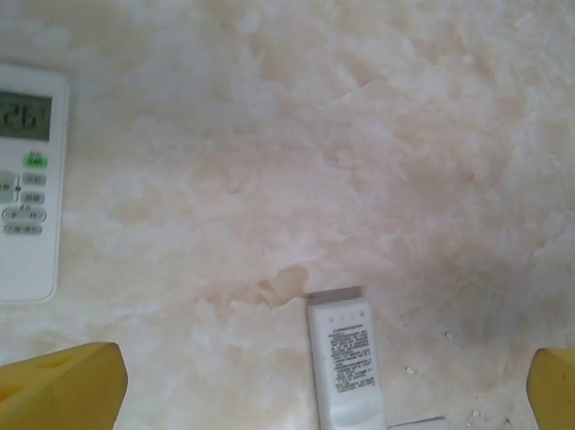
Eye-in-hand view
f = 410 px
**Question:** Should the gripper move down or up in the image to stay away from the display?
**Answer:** down

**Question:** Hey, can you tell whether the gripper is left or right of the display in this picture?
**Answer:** right

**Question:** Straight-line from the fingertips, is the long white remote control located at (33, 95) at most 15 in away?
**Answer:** yes

